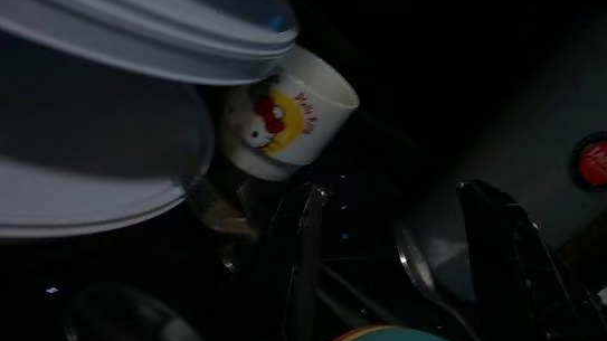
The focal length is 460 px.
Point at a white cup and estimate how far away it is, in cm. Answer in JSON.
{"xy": [280, 121], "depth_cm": 31.0}
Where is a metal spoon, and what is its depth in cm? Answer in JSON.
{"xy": [414, 261], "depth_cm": 37.8}
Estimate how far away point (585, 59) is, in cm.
32.8
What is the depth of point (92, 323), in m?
0.166
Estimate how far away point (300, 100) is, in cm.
30.3
